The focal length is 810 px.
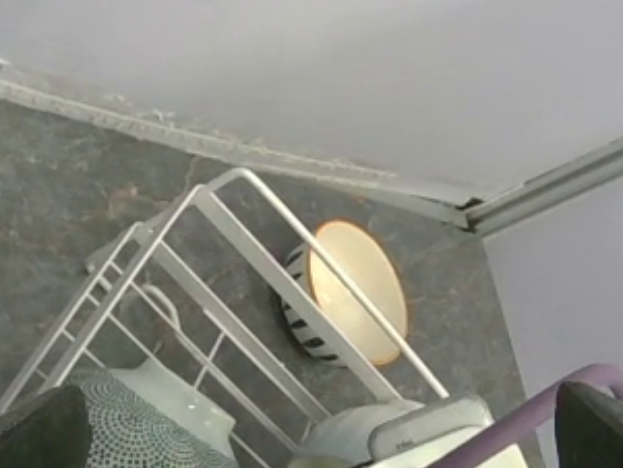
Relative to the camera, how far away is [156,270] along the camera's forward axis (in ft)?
1.734

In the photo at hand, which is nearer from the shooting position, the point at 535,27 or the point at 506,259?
the point at 535,27

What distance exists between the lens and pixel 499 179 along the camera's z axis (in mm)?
870

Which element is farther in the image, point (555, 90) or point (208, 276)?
point (555, 90)

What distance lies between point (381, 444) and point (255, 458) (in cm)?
28.5

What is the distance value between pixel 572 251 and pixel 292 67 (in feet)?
1.534

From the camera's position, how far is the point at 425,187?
0.827m

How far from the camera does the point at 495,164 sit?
2.703 feet

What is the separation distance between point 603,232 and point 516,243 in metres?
0.102

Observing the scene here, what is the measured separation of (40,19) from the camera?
0.442 m

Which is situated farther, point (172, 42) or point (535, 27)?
point (535, 27)

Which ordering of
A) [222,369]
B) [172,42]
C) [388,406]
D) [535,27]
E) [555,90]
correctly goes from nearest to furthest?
[388,406]
[172,42]
[222,369]
[535,27]
[555,90]

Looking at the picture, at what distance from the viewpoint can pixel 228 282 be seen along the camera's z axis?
0.573 meters

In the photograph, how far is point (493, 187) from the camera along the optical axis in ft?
2.919

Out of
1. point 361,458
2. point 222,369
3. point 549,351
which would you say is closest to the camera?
point 361,458

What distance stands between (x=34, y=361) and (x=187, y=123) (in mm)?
222

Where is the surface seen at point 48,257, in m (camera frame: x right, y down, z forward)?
(-0.151, 0.014, 0.469)

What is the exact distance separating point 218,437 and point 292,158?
14.69 inches

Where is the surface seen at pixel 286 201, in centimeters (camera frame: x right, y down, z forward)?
(-2.0, -2.5, 66.3)

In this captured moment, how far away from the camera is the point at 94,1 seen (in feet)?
1.432

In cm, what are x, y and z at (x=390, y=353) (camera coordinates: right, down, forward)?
(5.9, 8.9, 59.6)

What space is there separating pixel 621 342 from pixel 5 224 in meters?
0.629

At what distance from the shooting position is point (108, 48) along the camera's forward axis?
479mm
